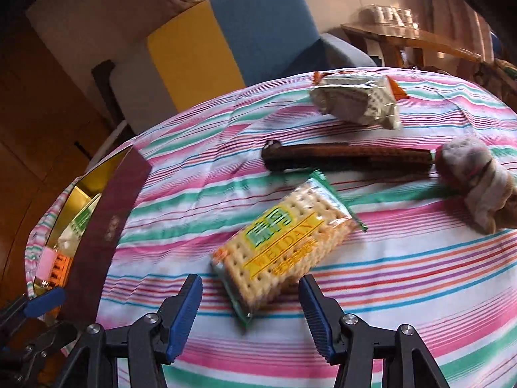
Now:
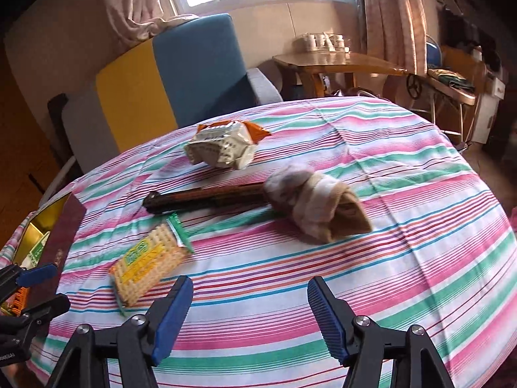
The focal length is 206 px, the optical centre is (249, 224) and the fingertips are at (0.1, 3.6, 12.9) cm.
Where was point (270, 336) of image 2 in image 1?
[455, 342]
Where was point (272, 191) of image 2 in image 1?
[454, 164]
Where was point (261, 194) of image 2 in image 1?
[427, 165]
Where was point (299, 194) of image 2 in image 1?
[483, 175]
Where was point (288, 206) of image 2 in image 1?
[467, 186]
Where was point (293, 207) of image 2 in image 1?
[472, 188]
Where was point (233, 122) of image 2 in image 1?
[372, 73]
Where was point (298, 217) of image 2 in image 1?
[473, 201]
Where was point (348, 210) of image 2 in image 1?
[511, 203]
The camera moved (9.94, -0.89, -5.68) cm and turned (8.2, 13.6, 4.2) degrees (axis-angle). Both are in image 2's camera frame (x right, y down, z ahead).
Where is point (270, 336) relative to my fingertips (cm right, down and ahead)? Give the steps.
Match in image 1: (455, 342)
Lens distortion: too large to triangulate
Depth by eye ~ 13.5 cm
Right of the camera ~ 1.5 cm
Down from the camera ~ 8.2 cm
From the fingertips = (right, down, depth) - fingertips = (1.5, 8.2, 13.5) - (0.1, 3.6, 12.9) = (1.4, 4.6, 0.6) cm
If I closed now, would that point be between the fingertips? no
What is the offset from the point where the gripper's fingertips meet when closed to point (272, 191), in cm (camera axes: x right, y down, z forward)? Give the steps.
Match in image 1: (454, 164)
Lens distortion: too large to triangulate
Depth by eye ~ 18.0 cm
Right of the camera = (x - centre x) * depth / focal length = (272 - 249) * 18.0 / 206 = 2.0 cm
Down from the camera = (y - centre y) * depth / focal length = (191 - 224) * 18.0 / 206 = -2.9 cm
From the fingertips = (right, down, depth) - fingertips = (2.0, -2.9, 18.0) - (0.1, 3.6, 12.9) = (1.9, -6.5, 5.1) cm
If I closed now, would that point be between the fingertips? no
